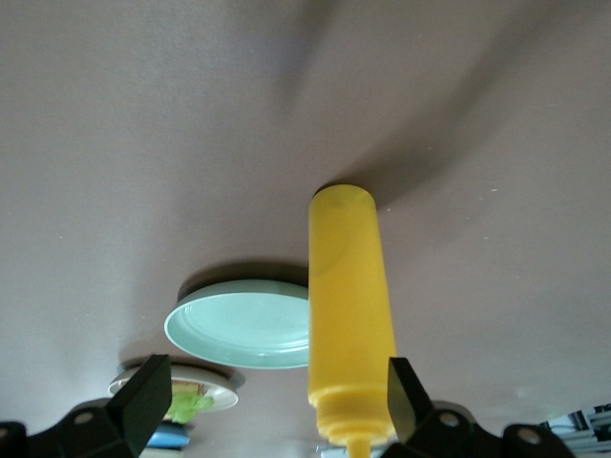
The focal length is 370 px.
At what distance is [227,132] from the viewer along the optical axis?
21.8 cm

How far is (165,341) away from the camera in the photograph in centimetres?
46.9

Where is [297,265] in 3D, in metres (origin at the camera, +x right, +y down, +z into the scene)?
(-0.009, 0.031, 0.329)

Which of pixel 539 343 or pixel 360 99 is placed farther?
pixel 539 343

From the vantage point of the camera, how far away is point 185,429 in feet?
2.951

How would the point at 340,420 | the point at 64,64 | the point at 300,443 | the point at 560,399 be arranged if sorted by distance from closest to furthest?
the point at 340,420
the point at 64,64
the point at 560,399
the point at 300,443

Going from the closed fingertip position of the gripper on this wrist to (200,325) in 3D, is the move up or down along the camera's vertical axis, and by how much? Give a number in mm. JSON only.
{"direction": "down", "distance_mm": 46}

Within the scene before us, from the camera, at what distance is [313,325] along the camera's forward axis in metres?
0.197

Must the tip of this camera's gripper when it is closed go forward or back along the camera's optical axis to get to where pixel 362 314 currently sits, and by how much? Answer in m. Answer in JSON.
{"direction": "forward", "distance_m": 0.025}

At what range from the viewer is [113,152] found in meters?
0.230

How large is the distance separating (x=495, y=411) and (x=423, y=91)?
77.6cm

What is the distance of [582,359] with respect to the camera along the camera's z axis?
51.1 centimetres

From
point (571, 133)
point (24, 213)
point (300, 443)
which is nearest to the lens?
point (571, 133)

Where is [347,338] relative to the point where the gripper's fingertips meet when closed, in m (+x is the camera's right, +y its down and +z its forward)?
(0.030, -0.007, 0.016)

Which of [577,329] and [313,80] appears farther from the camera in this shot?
[577,329]

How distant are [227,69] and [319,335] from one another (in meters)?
0.144

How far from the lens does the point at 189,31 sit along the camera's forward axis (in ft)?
0.570

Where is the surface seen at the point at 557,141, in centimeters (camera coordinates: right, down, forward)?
(15.1, -5.4, 22.2)

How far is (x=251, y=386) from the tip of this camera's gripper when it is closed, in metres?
0.508

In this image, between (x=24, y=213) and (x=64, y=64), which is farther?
(x=24, y=213)

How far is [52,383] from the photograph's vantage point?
2.022 feet

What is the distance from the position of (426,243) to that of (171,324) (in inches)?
10.42

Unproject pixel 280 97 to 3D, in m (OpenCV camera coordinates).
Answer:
(-0.015, -0.072, 0.201)

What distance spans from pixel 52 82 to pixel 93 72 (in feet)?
0.082

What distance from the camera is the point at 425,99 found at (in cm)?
20.0

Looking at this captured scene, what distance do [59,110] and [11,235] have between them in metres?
0.154

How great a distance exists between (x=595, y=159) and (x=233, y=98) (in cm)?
22.7
